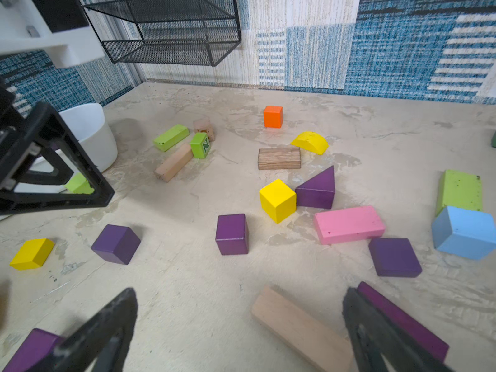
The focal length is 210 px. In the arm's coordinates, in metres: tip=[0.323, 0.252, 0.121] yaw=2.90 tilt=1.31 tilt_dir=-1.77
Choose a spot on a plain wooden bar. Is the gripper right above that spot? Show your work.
Plain wooden bar: pixel (309, 338)
Going straight down, the gripper lands at: (263, 359)
Offset right in the picture ≈ 0.037 m
Offset up in the picture ≈ 0.008 m
Picture right, in the arm's axes = (cos(yaw), sin(yaw)) = (cos(2.90), sin(2.90)) = (-0.971, 0.239)
Picture up, in the arm's axes = (-sin(yaw), cos(yaw)) = (-0.239, -0.971)
Move = offset right × picture right + offset up × picture up = 0.037 × (-0.971, 0.239) + 0.008 × (-0.239, -0.971) = (-0.038, 0.001) m
New position = tip + move = (0.323, 0.252) + (-0.038, 0.001) = (0.285, 0.253) m
Distance to move = √((-0.038)² + 0.001²) = 0.038 m
Lined up (within 0.02 m)? 0.038 ≥ 0.02, so no
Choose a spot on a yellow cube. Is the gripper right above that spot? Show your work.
Yellow cube: pixel (278, 196)
Going straight down, the gripper lands at: (263, 359)
Offset right in the picture ≈ 0.030 m
Offset up in the picture ≈ 0.127 m
Picture right, in the arm's axes = (cos(yaw), sin(yaw)) = (cos(2.90), sin(2.90)) = (-0.971, 0.239)
Picture up, in the arm's axes = (-sin(yaw), cos(yaw)) = (-0.239, -0.971)
Move = offset right × picture right + offset up × picture up = 0.030 × (-0.971, 0.239) + 0.127 × (-0.239, -0.971) = (-0.059, -0.116) m
New position = tip + move = (0.323, 0.252) + (-0.059, -0.116) = (0.264, 0.136) m
Distance to move = √((-0.059)² + (-0.116)²) = 0.130 m
Lined up (within 0.02 m)? 0.130 ≥ 0.02, so no
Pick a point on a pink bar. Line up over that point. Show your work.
Pink bar: pixel (353, 223)
Going straight down, the gripper lands at: (263, 359)
Offset right in the picture ≈ 0.100 m
Offset up in the picture ≈ 0.098 m
Picture right, in the arm's axes = (cos(yaw), sin(yaw)) = (cos(2.90), sin(2.90)) = (-0.971, 0.239)
Picture up, in the arm's axes = (-sin(yaw), cos(yaw)) = (-0.239, -0.971)
Move = offset right × picture right + offset up × picture up = 0.100 × (-0.971, 0.239) + 0.098 × (-0.239, -0.971) = (-0.121, -0.071) m
New position = tip + move = (0.323, 0.252) + (-0.121, -0.071) = (0.202, 0.181) m
Distance to move = √((-0.121)² + (-0.071)²) = 0.140 m
Lined up to begin with (within 0.02 m)? 0.140 ≥ 0.02, so no
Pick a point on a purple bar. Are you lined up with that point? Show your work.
Purple bar: pixel (419, 329)
Going straight down, the gripper lands at: (263, 359)
Offset right in the picture ≈ 0.115 m
Offset up in the picture ≈ 0.012 m
Picture right, in the arm's axes = (cos(yaw), sin(yaw)) = (cos(2.90), sin(2.90)) = (-0.971, 0.239)
Picture up, in the arm's axes = (-sin(yaw), cos(yaw)) = (-0.239, -0.971)
Move = offset right × picture right + offset up × picture up = 0.115 × (-0.971, 0.239) + 0.012 × (-0.239, -0.971) = (-0.115, 0.016) m
New position = tip + move = (0.323, 0.252) + (-0.115, 0.016) = (0.208, 0.268) m
Distance to move = √((-0.115)² + 0.016²) = 0.116 m
Lined up (within 0.02 m)? 0.116 ≥ 0.02, so no
